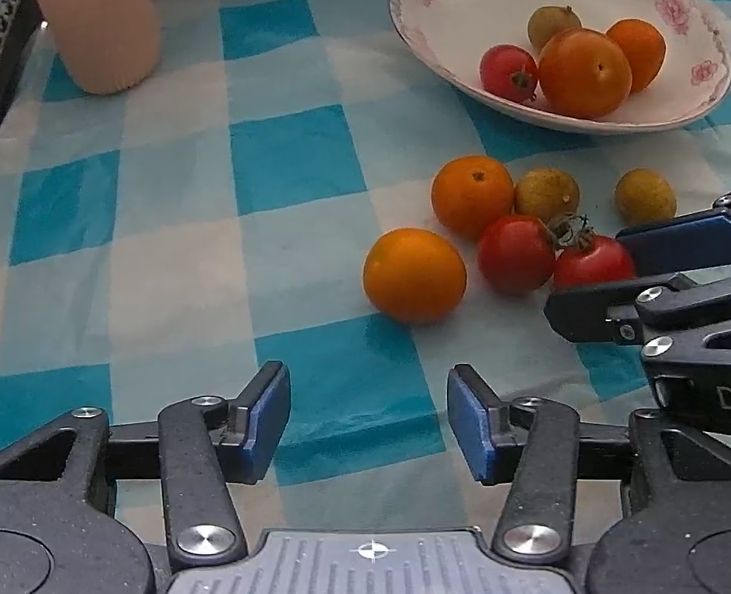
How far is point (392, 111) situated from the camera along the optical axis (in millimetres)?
243

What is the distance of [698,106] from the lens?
19.8 cm

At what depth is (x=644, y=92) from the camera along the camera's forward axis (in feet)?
0.764

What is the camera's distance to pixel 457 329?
7.49 inches

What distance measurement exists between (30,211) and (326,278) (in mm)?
145

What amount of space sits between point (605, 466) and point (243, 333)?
13.2cm

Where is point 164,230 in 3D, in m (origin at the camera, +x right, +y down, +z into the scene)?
(-0.082, -0.026, 0.214)

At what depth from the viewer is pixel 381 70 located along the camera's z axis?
0.258 meters

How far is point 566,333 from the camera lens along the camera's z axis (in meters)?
0.158

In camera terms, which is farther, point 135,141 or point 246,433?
point 135,141

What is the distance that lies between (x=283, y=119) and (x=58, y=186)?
11.2cm

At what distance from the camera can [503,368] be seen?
0.182m

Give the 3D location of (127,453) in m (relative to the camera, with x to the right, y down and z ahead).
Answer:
(-0.043, 0.029, 0.091)

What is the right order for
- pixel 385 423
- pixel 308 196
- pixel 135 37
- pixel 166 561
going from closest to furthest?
pixel 166 561
pixel 385 423
pixel 308 196
pixel 135 37

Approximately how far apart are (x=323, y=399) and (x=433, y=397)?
0.036m

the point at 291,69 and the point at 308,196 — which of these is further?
the point at 291,69

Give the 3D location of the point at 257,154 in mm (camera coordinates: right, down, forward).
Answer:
(-47, -62, 233)

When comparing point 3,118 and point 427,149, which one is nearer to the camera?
point 427,149

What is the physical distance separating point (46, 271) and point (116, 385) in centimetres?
6.6

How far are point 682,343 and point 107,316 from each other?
188 millimetres

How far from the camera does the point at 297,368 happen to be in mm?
185

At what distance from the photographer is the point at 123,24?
0.231 meters

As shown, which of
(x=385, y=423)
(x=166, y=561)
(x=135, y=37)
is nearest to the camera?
(x=166, y=561)
